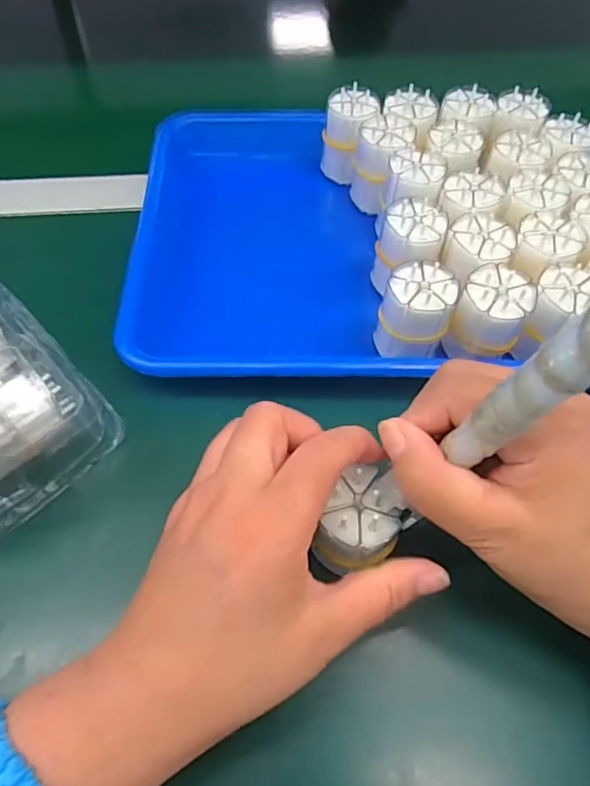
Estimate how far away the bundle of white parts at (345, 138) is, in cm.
41.5
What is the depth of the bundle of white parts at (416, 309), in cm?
32.5
